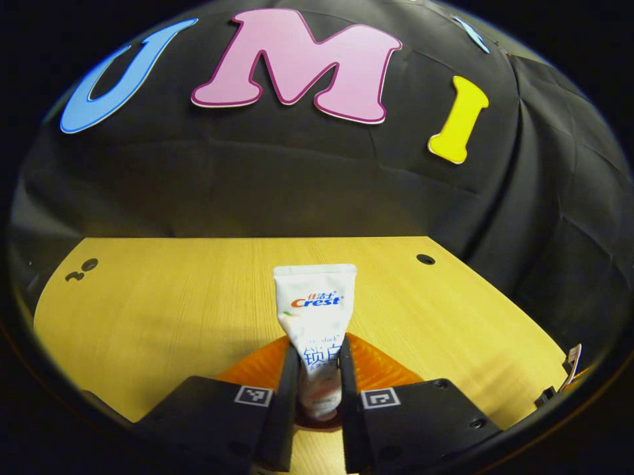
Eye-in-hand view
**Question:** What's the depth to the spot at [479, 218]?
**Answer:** approximately 60 cm

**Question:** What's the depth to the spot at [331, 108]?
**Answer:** approximately 32 cm

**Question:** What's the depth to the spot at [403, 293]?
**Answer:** approximately 38 cm

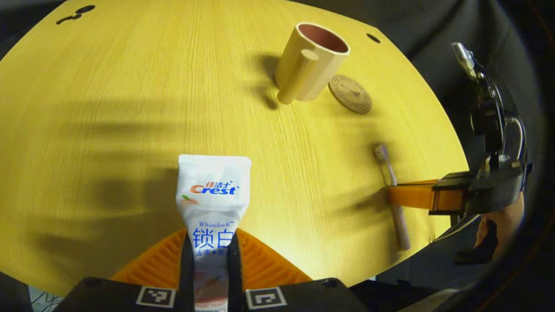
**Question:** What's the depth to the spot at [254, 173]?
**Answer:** approximately 24 cm

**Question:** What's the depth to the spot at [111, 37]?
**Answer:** approximately 25 cm

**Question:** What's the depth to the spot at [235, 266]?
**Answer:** approximately 10 cm

